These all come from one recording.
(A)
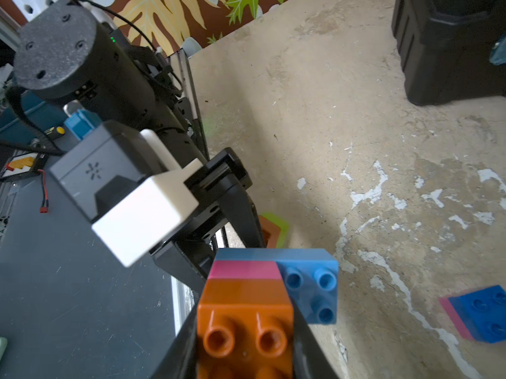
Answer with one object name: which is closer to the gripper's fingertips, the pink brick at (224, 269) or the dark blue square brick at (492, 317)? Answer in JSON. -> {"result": "pink brick"}
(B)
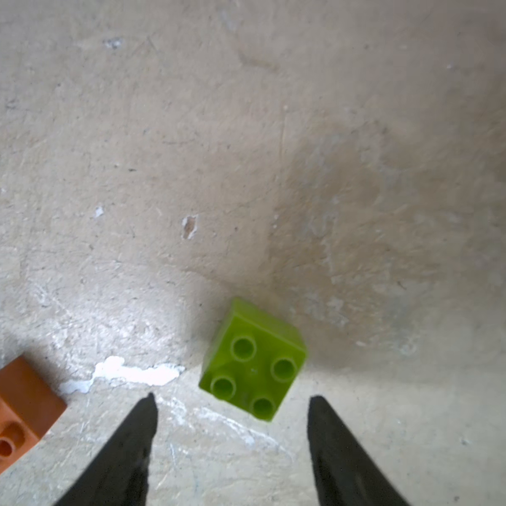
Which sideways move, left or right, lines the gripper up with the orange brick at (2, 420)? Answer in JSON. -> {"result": "left"}
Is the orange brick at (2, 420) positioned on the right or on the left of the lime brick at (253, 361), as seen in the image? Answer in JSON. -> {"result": "left"}
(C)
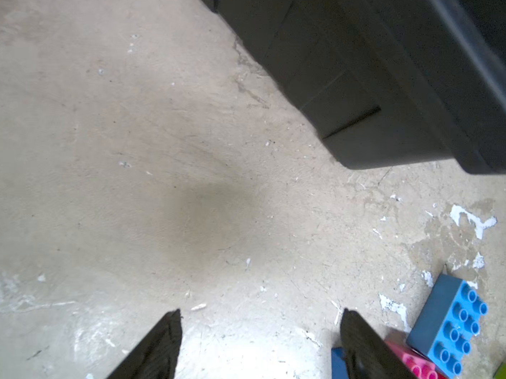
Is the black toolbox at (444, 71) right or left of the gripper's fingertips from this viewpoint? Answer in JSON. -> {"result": "right"}
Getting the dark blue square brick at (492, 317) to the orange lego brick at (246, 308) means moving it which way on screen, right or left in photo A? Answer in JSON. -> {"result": "left"}
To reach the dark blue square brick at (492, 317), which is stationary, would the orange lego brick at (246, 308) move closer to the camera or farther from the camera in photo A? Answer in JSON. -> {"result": "farther"}
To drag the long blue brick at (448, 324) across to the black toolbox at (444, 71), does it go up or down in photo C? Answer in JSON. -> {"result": "up"}
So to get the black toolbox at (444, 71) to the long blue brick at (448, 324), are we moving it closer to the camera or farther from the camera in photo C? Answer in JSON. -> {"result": "farther"}
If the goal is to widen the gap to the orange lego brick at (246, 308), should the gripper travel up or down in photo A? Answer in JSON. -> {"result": "down"}
